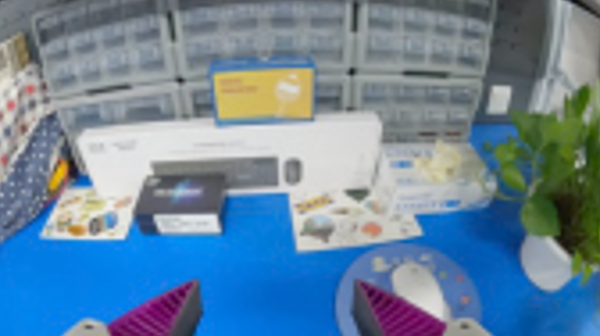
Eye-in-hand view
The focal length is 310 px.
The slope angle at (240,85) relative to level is 88°.
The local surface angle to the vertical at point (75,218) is 90°.
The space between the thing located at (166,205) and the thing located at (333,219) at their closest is 0.110 m.
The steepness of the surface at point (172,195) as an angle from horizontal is 3°.
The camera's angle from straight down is 52°.
